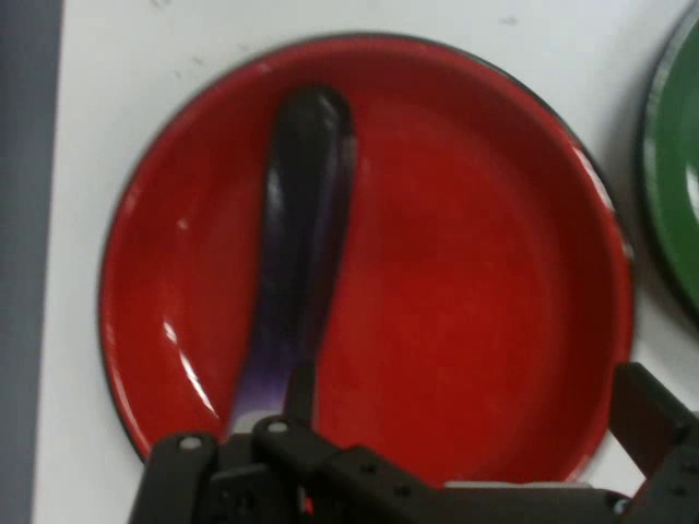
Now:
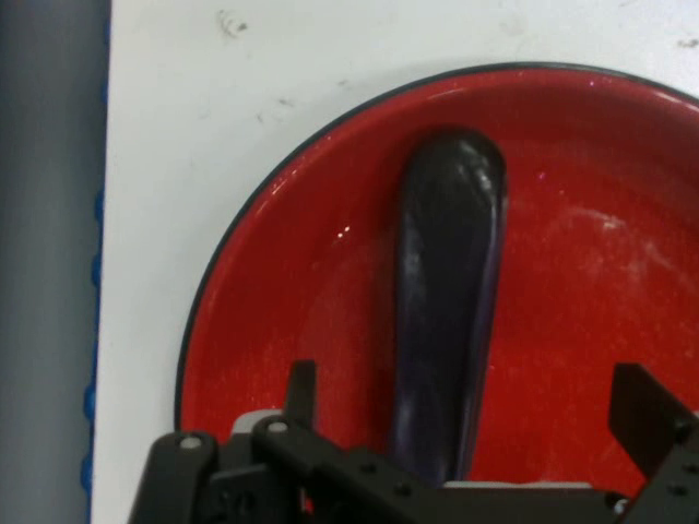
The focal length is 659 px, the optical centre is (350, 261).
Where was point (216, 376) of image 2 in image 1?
[130, 275]
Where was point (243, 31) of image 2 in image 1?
[168, 4]
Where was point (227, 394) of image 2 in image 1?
[140, 291]
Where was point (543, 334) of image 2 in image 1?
[388, 250]
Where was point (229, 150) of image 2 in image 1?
[153, 100]
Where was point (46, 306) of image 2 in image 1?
[8, 227]
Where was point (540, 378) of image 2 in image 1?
[383, 283]
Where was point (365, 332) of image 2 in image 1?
[253, 247]
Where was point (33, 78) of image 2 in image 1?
[2, 39]
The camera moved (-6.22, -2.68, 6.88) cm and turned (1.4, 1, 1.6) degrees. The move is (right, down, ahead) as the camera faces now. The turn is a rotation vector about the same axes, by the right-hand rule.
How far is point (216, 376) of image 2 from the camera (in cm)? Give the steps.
Same point in image 1: (130, 275)
Lens distortion: small
With the camera's turn undone = (130, 275) rotated by (-1.4, -1, -1.6) degrees = (118, 298)
Disparity in x = 118 - 216 = -98 px
Pixels from centre = 118 - 350 = -232 px
Depth = (focal length * move right - pixels from centre * move ahead) / disparity = (659 * (-6.22) - (-232) * 6.88) / (-98) = (-4098.98 - (-1596.16)) / (-98) = -2502.82 / (-98) = 25.5 cm
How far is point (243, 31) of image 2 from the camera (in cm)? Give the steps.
Same point in image 1: (168, 4)
Lens distortion: small
With the camera's turn undone = (168, 4) rotated by (-1.4, -1, -1.6) degrees = (150, 26)
Disparity in x = 150 - 243 = -93 px
Pixels from centre = 150 - 350 = -200 px
Depth = (focal length * move right - pixels from centre * move ahead) / disparity = (659 * (-6.22) - (-200) * 6.88) / (-93) = (-4098.98 - (-1376)) / (-93) = -2722.98 / (-93) = 29.3 cm
